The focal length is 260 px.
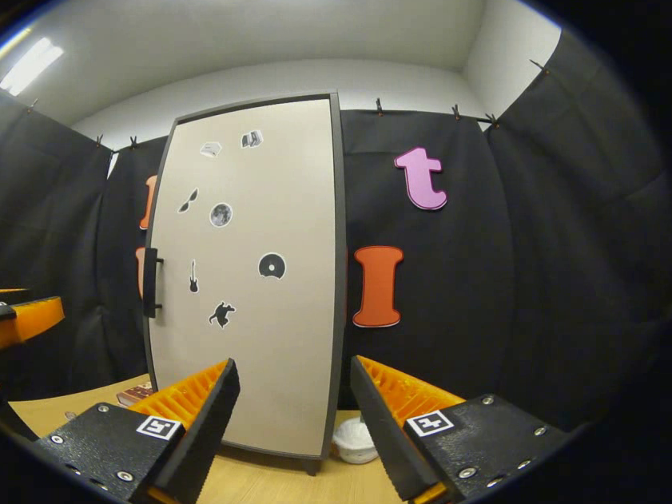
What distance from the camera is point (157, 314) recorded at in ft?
1.15

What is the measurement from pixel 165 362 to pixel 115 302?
57.2 centimetres

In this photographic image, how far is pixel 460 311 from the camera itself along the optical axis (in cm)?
73.6

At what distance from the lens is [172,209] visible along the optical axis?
376mm

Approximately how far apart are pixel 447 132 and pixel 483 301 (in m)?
0.71

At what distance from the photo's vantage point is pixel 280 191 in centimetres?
38.0

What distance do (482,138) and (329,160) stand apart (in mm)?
874

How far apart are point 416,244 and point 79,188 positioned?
1.33m

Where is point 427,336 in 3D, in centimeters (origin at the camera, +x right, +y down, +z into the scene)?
(28.9, 29.1, 71.7)

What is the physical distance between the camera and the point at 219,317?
13.99 inches

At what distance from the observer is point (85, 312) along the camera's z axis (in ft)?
1.84

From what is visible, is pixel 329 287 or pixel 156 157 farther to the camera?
pixel 156 157

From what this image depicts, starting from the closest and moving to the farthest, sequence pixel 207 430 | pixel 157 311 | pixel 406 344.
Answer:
pixel 207 430
pixel 157 311
pixel 406 344

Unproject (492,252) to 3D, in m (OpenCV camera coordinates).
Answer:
(0.550, 0.004, 0.773)

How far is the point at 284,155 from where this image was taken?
38.8cm

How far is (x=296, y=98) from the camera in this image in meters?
0.41

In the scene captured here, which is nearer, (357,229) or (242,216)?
(242,216)
